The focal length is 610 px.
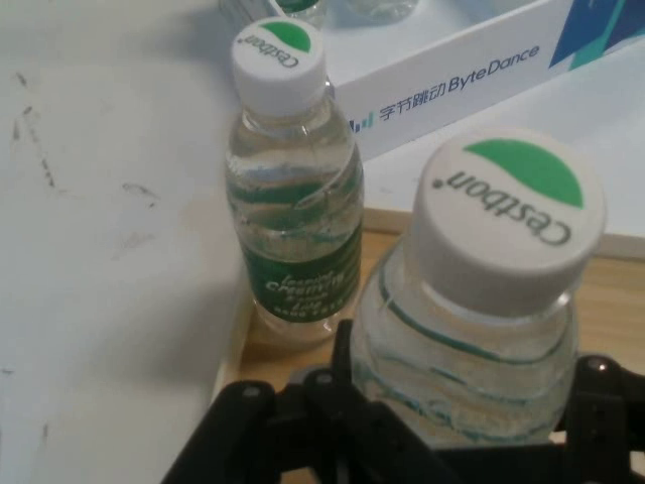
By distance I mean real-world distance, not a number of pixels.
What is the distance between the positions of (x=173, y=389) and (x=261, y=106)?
0.19 m

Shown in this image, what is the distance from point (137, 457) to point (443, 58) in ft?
0.95

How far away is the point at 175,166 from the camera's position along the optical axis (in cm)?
42.2

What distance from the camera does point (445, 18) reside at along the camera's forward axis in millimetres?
500

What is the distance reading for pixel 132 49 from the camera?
48.6 cm

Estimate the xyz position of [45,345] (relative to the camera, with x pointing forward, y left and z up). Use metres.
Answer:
(0.352, 0.159, -0.060)

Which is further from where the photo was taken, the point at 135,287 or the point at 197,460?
the point at 135,287

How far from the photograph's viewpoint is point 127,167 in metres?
0.42

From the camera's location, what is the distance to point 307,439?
0.13m

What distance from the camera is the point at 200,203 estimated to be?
1.329ft

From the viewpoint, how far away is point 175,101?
456mm

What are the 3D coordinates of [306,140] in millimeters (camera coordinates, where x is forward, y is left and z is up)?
(219, 6, 36)

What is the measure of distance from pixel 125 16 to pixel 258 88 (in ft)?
1.20

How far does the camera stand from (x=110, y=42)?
491 mm

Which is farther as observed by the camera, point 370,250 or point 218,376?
point 370,250

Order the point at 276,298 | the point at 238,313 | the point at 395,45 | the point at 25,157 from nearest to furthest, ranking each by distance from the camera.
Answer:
the point at 276,298 < the point at 238,313 < the point at 25,157 < the point at 395,45

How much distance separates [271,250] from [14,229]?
0.22 m

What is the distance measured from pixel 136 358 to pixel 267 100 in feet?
0.67

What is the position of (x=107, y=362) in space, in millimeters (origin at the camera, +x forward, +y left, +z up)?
(346, 122, -68)

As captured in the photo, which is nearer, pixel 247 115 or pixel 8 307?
pixel 247 115

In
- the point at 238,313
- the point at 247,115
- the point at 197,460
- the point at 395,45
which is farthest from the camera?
the point at 395,45

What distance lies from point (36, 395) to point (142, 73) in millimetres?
254

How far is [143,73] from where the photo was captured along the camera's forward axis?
47.2 cm
